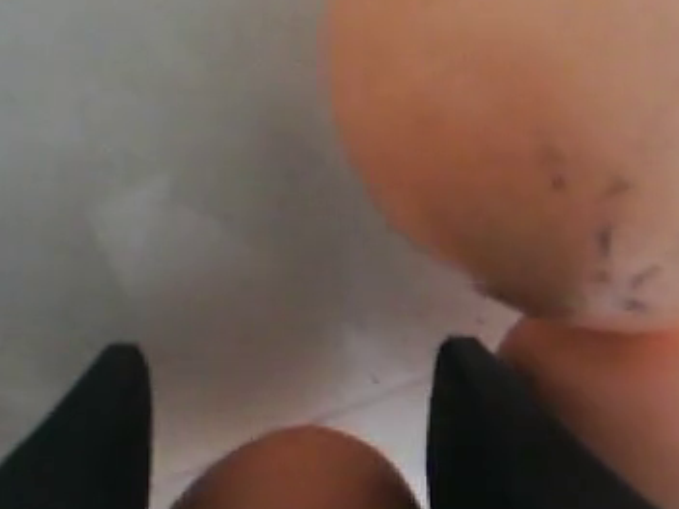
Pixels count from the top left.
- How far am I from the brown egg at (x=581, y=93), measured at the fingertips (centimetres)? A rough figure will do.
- 6 centimetres
